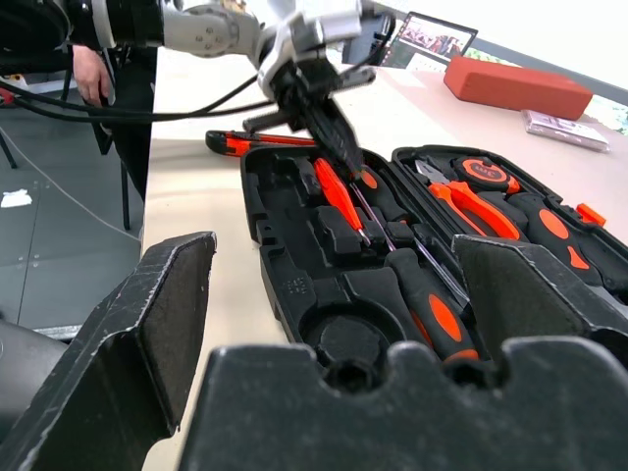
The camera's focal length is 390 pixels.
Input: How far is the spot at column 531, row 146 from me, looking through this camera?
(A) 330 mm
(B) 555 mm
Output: B
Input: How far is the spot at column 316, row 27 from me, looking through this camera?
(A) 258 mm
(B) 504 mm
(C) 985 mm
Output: A
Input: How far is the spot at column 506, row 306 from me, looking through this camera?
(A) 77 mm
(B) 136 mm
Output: A
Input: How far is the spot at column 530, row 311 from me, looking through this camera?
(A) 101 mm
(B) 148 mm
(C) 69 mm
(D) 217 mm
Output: C
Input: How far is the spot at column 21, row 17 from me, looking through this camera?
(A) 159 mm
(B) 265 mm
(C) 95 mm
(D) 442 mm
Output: B
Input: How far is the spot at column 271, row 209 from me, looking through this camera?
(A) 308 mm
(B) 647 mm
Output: A
